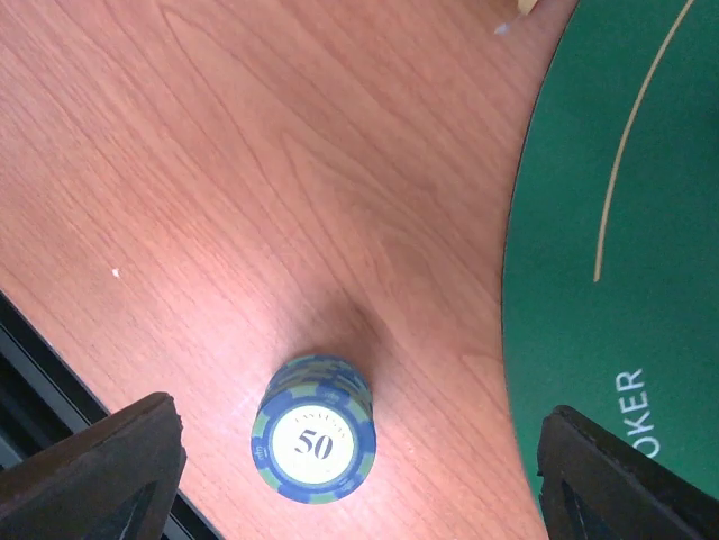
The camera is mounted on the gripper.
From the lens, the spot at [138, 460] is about 7.4 cm away.
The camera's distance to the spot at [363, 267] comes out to 17.2 cm.
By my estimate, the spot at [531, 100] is 16.6 cm from the camera.
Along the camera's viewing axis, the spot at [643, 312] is 17.0 cm out.
